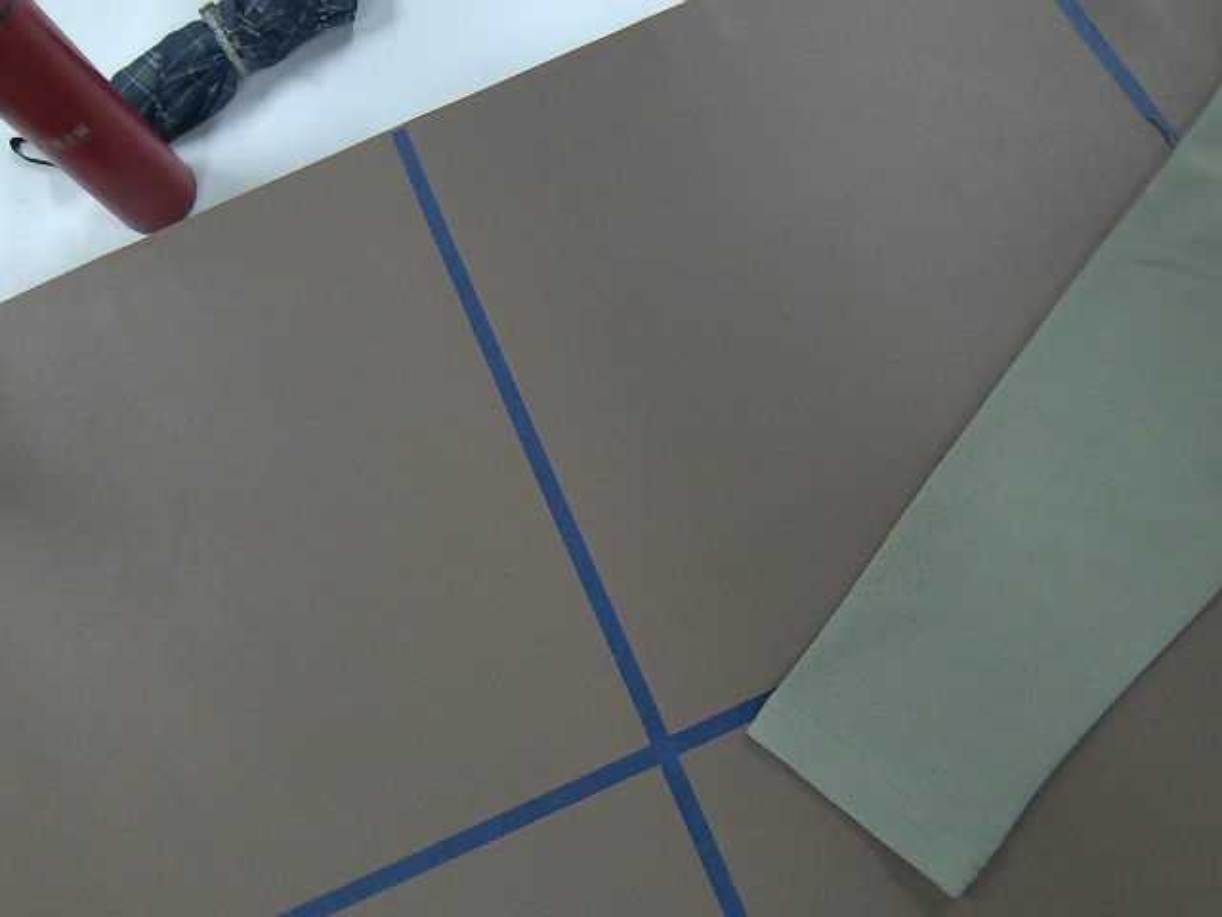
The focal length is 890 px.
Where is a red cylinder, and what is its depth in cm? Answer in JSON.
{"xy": [58, 100], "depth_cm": 54.8}
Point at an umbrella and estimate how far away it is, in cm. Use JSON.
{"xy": [184, 77], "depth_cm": 65.2}
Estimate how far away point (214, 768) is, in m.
0.457
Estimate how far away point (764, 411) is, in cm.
48.1
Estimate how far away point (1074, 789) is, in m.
0.419
